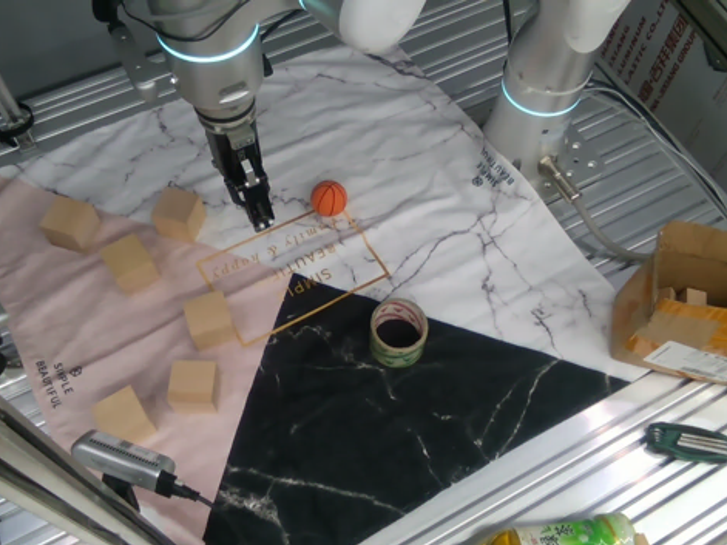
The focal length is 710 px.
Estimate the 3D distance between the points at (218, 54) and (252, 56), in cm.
4.5
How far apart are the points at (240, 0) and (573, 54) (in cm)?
52.0
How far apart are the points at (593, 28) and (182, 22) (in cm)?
55.4
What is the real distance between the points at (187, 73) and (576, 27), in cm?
51.1
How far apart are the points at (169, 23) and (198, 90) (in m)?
0.084
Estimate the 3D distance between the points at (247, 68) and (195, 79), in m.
0.054
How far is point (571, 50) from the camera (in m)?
0.964
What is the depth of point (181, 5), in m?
0.626
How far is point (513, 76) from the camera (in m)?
1.056
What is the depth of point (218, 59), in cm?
69.0
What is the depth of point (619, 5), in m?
0.920
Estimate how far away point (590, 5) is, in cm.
88.1
